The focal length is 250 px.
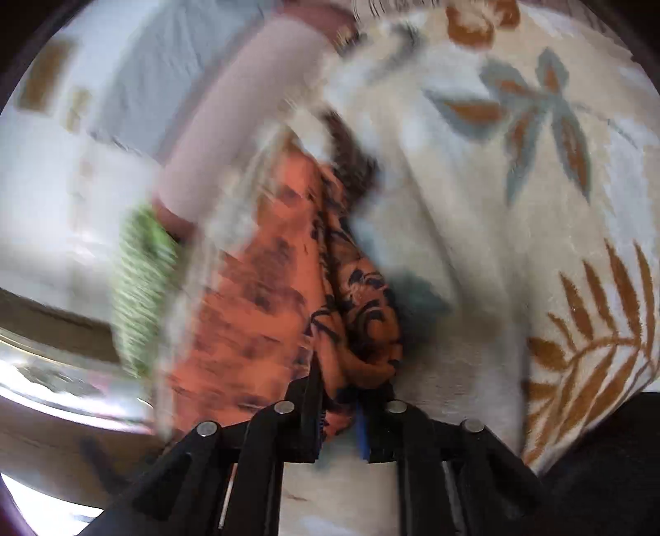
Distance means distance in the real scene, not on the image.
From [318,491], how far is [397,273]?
176mm

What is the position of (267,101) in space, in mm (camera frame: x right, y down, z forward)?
(-165, -466, 484)

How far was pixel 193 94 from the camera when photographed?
482 millimetres

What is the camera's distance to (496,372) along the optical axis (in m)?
0.101

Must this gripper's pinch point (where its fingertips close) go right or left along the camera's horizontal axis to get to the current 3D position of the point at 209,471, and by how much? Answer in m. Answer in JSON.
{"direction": "left", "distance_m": 0.037}

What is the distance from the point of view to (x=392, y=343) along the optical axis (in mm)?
121

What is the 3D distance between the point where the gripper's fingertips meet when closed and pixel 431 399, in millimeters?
57

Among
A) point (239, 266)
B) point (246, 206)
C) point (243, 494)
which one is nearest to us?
point (243, 494)

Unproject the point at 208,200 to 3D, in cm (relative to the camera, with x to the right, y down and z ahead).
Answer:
(-35.1, -25.0, 61.9)

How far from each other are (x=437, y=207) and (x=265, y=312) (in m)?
0.163

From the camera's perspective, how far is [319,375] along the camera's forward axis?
0.103 metres

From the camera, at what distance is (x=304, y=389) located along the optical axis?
97 mm

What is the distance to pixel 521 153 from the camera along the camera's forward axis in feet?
0.349

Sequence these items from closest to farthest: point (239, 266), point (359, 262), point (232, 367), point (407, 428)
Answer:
point (407, 428)
point (359, 262)
point (232, 367)
point (239, 266)

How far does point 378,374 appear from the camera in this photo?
103 millimetres

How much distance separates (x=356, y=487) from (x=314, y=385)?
4.11 inches

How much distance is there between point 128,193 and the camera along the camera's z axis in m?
0.726

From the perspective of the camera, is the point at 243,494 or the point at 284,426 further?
the point at 284,426

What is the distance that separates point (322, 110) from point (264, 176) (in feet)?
0.491

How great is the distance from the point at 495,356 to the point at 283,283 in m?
0.168

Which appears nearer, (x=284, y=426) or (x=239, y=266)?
(x=284, y=426)

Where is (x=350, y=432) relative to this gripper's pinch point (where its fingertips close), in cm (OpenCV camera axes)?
(1.0, 6.0, 2.2)

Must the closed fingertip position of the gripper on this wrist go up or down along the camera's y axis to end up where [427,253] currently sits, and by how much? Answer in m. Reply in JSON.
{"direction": "up", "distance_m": 0.059}

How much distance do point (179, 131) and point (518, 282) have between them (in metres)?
0.852

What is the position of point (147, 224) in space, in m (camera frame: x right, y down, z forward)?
(-0.646, -0.227, 0.680)

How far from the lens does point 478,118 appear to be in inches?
5.01

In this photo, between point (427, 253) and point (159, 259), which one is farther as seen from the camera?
point (159, 259)
